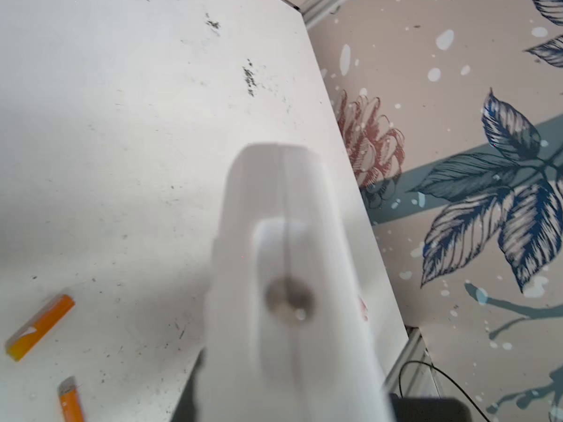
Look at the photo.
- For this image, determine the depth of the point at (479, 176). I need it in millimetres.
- 629 millimetres
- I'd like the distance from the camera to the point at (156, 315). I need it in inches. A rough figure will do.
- 11 inches
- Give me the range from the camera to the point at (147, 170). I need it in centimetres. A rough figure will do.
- 29 centimetres
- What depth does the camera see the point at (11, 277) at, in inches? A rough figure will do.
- 8 inches
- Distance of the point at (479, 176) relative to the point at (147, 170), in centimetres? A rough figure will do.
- 60 centimetres
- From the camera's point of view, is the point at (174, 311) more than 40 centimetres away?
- nope
